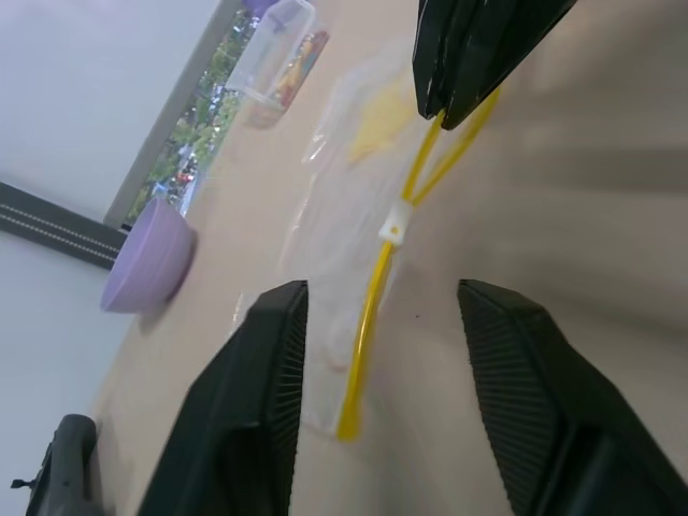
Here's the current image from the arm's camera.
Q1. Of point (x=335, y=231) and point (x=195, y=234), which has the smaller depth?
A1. Point (x=335, y=231).

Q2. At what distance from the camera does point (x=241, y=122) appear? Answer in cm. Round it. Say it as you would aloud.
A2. Fifty centimetres.

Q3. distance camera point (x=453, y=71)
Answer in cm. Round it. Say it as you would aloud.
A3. Eleven centimetres.

